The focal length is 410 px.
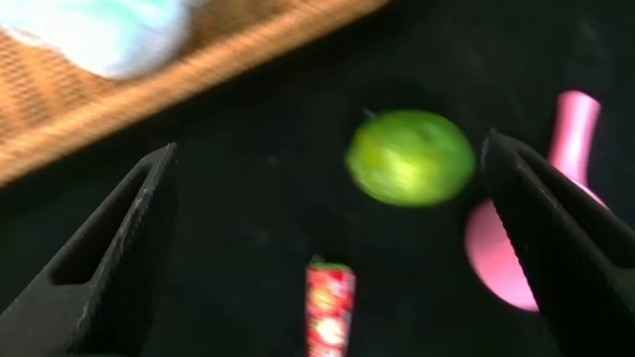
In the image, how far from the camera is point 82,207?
0.286m

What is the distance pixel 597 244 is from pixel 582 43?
0.309 meters

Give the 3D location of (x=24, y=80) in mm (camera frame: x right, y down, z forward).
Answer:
(-198, -67, 263)

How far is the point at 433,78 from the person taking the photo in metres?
0.310

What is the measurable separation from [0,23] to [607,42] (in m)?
0.439

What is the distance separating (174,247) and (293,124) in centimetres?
12.6

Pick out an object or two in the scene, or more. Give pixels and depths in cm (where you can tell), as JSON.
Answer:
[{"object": "pink pot", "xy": [509, 255]}, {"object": "red Hi-Chew candy stick", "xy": [328, 324], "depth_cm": 30.0}, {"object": "green fruit", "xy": [410, 157], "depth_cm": 25.4}]

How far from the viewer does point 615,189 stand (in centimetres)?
34.0

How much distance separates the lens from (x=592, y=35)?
325 millimetres

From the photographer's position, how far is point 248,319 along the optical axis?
30.9 cm

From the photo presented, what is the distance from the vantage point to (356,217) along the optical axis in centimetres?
31.3

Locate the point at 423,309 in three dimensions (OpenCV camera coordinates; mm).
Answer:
(83, 103, 326)

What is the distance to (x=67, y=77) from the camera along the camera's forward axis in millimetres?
266

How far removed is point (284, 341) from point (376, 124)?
17.9 centimetres

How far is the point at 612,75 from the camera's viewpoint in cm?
33.0

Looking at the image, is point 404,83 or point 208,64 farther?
point 404,83

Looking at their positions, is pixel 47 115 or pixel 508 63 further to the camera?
pixel 508 63

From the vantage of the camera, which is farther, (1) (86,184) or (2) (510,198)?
(1) (86,184)
